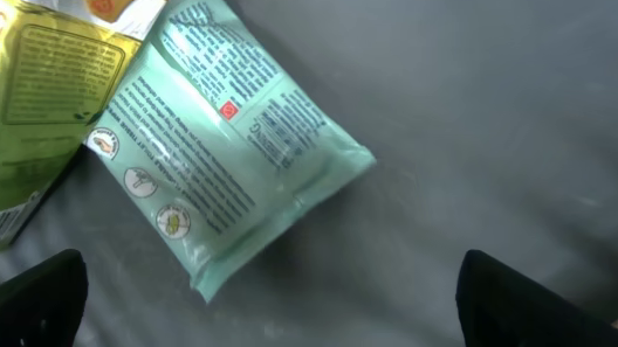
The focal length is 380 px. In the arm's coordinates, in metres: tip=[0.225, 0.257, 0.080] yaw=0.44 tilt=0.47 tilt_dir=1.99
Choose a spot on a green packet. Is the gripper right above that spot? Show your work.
Green packet: at (226, 154)
Going straight down, the gripper lands at: (261, 235)
Error right in the picture ≈ -0.013 m
Error up in the picture ≈ 0.028 m
Picture right, in the arm's axes = (cos(yaw), sin(yaw)) = (cos(0.44), sin(0.44)) = (0.905, 0.426)
Picture up, in the arm's axes = (-sin(yaw), cos(yaw)) = (-0.426, 0.905)
Move = error right × picture right + error up × picture up = -0.013 × (0.905, 0.426) + 0.028 × (-0.426, 0.905) = (-0.024, 0.020) m
Target = tip + move = (0.225, 0.257) + (-0.024, 0.020) = (0.201, 0.277) m
Distance to move = √((-0.024)² + 0.020²) = 0.031 m
Lined up (within 0.02 m)? 0.031 ≥ 0.02, so no
